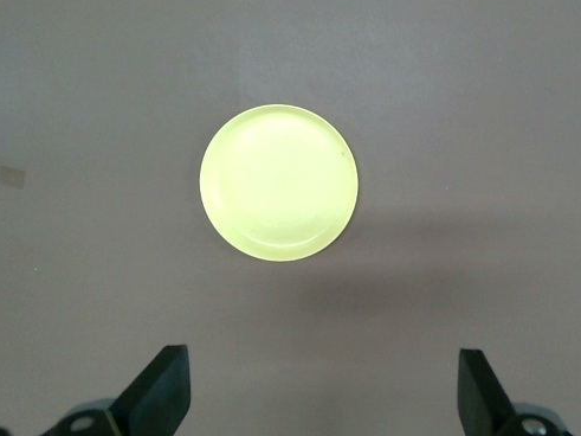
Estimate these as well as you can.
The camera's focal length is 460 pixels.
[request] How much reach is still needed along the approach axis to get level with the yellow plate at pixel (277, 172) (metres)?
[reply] 0.395 metres
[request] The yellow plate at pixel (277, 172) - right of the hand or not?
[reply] no
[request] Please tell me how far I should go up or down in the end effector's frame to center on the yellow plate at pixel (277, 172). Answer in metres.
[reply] 0.037 metres up
